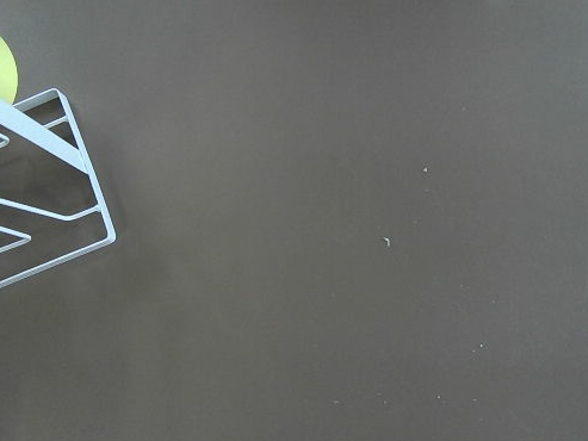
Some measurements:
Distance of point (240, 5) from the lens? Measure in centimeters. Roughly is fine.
45 cm.
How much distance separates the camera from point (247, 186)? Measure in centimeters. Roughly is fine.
43 cm.
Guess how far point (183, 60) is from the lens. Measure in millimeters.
448 mm.
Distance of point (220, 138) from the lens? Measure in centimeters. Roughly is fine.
44 cm.
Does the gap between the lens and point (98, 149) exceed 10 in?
Yep.
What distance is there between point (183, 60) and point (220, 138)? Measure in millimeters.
74 mm.
